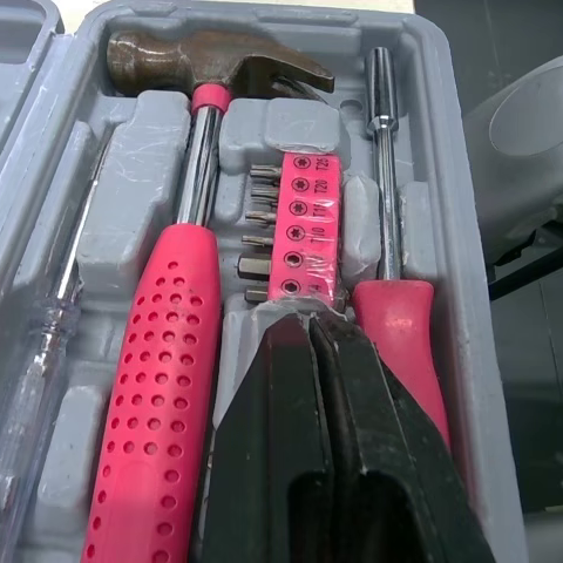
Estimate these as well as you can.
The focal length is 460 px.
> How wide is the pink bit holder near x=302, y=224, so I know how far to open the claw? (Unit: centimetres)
Around 1.6 centimetres
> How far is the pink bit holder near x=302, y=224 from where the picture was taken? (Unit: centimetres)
Around 11.6 centimetres
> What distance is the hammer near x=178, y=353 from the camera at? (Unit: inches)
Around 3.9 inches
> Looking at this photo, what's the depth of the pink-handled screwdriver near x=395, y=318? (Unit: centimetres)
Around 10.1 centimetres
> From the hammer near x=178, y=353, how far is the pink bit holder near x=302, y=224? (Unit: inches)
Around 1.7 inches
